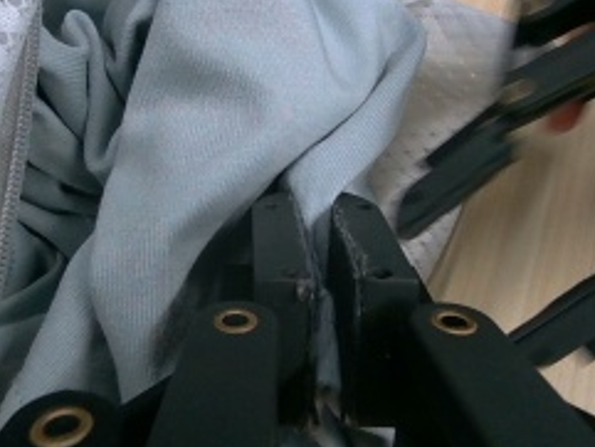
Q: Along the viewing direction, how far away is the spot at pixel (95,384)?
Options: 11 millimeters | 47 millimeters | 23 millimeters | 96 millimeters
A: 96 millimeters
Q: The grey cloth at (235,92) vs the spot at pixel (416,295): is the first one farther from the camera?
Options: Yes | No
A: Yes
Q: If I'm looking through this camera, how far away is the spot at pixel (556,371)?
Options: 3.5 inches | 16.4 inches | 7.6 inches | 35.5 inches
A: 7.6 inches
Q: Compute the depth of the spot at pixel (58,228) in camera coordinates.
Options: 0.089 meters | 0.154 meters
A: 0.154 meters
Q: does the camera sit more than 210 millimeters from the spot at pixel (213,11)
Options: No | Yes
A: No
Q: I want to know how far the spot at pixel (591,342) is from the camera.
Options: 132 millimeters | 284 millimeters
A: 132 millimeters
